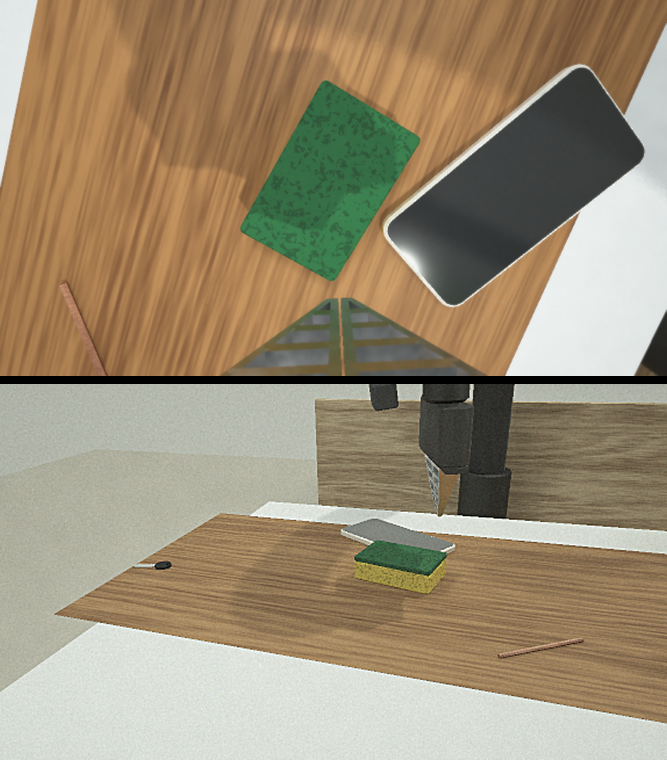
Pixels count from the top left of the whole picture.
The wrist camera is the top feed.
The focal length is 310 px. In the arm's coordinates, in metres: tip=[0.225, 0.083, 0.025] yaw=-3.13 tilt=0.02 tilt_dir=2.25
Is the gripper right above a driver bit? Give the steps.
Driver bit: pixel (82, 330)
Spot straight below the gripper: (337, 262)
Error right in the picture ≈ -0.159 m
Error up in the picture ≈ -0.045 m
Picture right, in the arm's axes = (cos(yaw), sin(yaw)) = (cos(-3.13), sin(-3.13)) = (-1.000, -0.012)
Picture up, in the arm's axes = (-sin(yaw), cos(yaw)) = (0.012, -1.000)
Move = error right · picture right + error up · picture up = -0.159 · (-1.000, -0.012) + (-0.045) · (0.012, -1.000) = (0.158, 0.047) m
Target = tip + move = (0.225, 0.083) + (0.158, 0.047) = (0.383, 0.130) m
Length of the move = √(0.158² + 0.047²) = 0.165 m
Lined up (within 0.02 m)? 0.165 ≥ 0.02, so no
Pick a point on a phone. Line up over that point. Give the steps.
Phone: pixel (514, 186)
Spot straight below the gripper: (337, 262)
Error right in the picture ≈ 0.104 m
Error up in the picture ≈ 0.031 m
Picture right, in the arm's axes = (cos(yaw), sin(yaw)) = (cos(-3.13), sin(-3.13)) = (-1.000, -0.012)
Picture up, in the arm's axes = (-sin(yaw), cos(yaw)) = (0.012, -1.000)
Move = error right · picture right + error up · picture up = 0.104 · (-1.000, -0.012) + 0.031 · (0.012, -1.000) = (-0.104, -0.032) m
Target = tip + move = (0.225, 0.083) + (-0.104, -0.032) = (0.121, 0.051) m
Length of the move = √((-0.104)² + (-0.032)²) = 0.109 m
Lined up already (within 0.02 m)? 0.109 ≥ 0.02, so no
